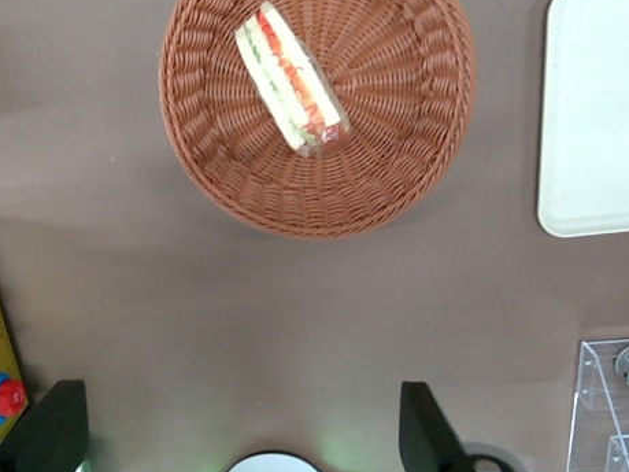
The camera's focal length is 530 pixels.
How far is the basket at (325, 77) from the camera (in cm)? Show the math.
Actual span ≈ 28.8 cm
Edge pixels: (161, 77), (473, 77)
Apparent span = 473 − 161 = 312 px
Distance = focal length × actual span / apparent span = 530 × 28.8 / 312 = 48.9 cm
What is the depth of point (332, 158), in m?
0.56
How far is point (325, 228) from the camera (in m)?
0.54
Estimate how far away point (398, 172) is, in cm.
54.6
